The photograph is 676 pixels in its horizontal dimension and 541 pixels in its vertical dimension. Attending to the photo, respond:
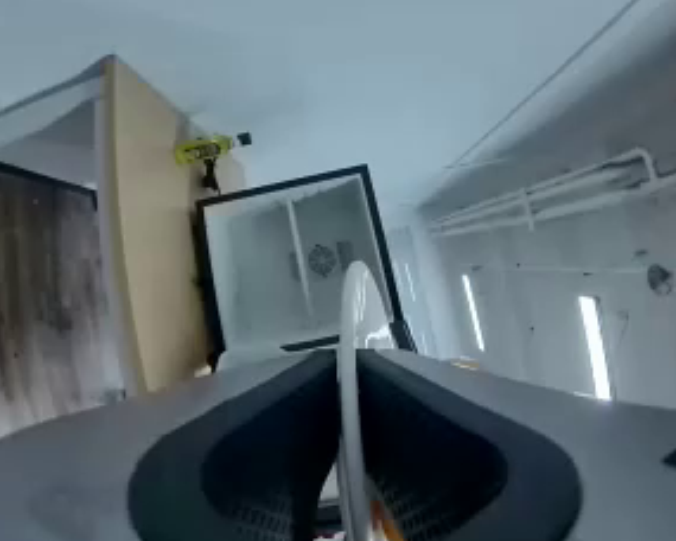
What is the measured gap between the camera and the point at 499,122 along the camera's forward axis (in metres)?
1.646

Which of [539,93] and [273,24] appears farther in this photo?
[539,93]

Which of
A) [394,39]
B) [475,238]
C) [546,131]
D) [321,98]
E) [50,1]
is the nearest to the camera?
[50,1]

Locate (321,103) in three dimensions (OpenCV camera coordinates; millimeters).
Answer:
(-52, -518, 1027)

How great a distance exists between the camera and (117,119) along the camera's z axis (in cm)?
56.2

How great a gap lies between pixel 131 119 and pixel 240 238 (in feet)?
1.590

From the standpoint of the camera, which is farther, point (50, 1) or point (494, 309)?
point (494, 309)

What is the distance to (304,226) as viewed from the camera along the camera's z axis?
3.432 ft

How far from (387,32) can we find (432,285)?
5.045 metres

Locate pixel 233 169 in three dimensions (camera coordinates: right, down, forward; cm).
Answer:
(-40.7, -37.9, 131.0)

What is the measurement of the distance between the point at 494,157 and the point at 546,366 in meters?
2.819

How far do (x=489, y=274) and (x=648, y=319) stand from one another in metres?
2.551

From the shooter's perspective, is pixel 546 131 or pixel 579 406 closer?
pixel 579 406

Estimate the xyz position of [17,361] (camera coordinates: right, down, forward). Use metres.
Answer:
(-1.021, 0.358, 0.959)

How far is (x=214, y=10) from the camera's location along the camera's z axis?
507 millimetres

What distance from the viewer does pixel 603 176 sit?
174.0cm

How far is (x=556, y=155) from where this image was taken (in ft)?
8.863

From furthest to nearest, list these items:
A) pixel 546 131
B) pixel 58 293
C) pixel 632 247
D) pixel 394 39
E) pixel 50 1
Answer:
pixel 632 247
pixel 546 131
pixel 58 293
pixel 394 39
pixel 50 1

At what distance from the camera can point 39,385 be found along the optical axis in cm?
103.0

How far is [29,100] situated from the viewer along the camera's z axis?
1.981ft

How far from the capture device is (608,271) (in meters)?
2.323

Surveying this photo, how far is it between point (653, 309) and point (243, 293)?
2.870 m

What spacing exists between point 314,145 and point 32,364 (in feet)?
4.449
